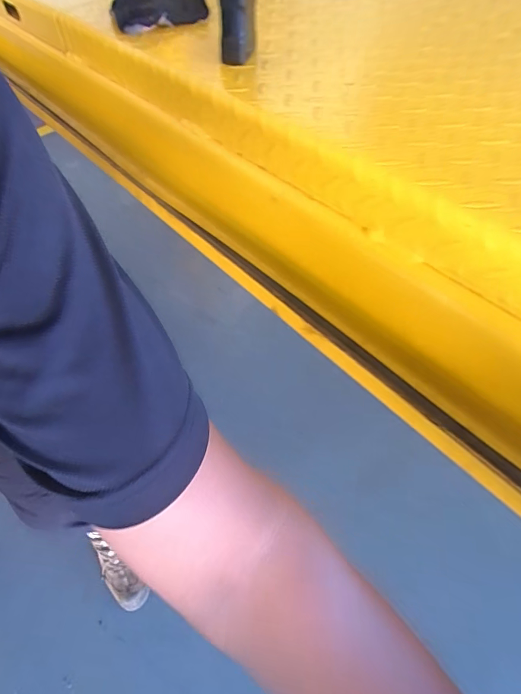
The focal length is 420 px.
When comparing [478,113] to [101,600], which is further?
[101,600]

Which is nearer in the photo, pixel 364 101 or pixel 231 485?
pixel 231 485

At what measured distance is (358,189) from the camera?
15.70 inches

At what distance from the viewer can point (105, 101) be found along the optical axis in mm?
662

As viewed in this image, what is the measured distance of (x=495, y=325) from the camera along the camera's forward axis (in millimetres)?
370

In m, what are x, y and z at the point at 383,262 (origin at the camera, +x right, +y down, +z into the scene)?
(0.118, -0.083, 0.424)

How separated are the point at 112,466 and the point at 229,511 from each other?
2.41 inches

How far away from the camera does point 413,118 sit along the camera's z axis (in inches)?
16.99

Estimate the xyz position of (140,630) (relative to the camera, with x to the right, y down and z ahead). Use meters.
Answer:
(-0.309, 0.724, 1.033)

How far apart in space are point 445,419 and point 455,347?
0.237 feet

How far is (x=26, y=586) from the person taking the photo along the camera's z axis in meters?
1.125

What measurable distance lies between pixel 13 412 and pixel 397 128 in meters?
0.423

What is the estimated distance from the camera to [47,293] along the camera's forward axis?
159mm

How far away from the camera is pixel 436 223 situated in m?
0.361

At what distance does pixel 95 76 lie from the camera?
2.125 ft

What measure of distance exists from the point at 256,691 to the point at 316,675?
1.029 meters

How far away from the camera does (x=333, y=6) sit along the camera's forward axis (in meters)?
0.651

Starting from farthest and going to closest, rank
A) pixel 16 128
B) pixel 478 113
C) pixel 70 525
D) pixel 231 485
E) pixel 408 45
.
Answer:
pixel 70 525 > pixel 408 45 > pixel 478 113 > pixel 231 485 > pixel 16 128

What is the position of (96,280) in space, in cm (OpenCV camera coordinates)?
(-7.2, -2.9, 17.6)

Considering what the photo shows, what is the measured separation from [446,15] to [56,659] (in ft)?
5.049

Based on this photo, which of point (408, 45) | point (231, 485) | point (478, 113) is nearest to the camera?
point (231, 485)

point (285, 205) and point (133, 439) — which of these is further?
point (285, 205)

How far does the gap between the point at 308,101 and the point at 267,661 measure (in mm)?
494
